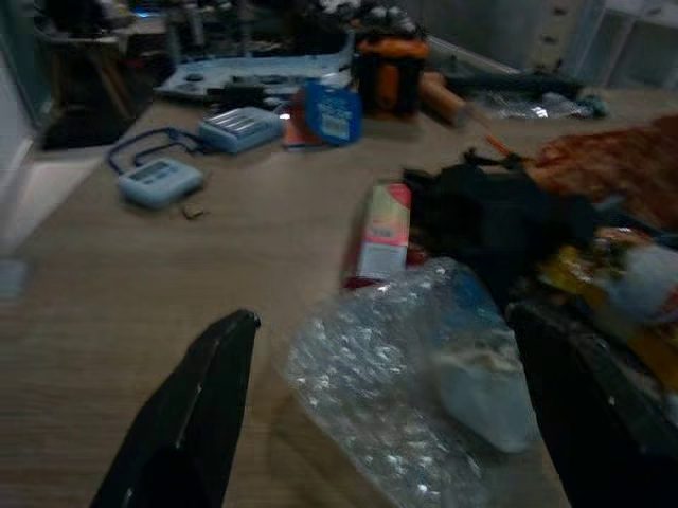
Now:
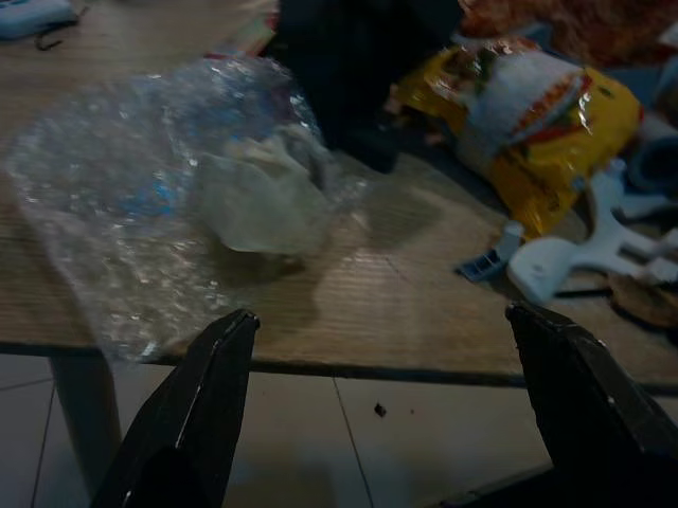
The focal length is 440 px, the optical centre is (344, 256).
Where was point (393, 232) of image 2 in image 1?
hidden
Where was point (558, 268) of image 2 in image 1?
out of view
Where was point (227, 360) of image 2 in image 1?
on the gripper
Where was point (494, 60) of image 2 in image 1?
[624, 255]
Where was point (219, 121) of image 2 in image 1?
[435, 321]
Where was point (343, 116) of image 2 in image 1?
[502, 296]
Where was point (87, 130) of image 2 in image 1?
[341, 340]
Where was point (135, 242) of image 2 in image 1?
[408, 441]
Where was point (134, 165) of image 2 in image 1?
[383, 368]
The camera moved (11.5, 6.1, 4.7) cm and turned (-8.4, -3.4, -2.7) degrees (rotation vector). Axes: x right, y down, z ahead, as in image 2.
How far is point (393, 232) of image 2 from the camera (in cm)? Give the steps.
Match in image 1: hidden, so can't triangulate
Depth ≈ 19.5 cm
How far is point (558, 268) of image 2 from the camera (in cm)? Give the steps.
Match in image 1: out of view, so can't triangulate
Depth ≈ 17.3 cm
